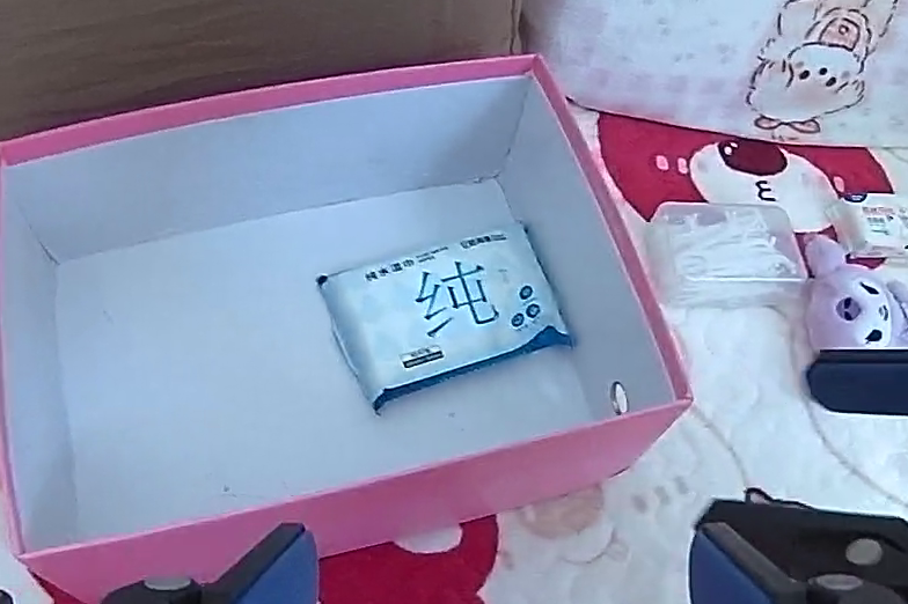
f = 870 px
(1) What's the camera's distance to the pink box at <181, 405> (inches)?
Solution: Approx. 17.1 inches
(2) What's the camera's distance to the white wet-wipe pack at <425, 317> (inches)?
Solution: Approx. 18.1 inches
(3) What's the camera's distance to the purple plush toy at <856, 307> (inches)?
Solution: Approx. 19.4 inches
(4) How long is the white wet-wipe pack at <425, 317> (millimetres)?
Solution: Approx. 120 millimetres
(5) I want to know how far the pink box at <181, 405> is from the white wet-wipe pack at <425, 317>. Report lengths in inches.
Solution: Approx. 5.5 inches
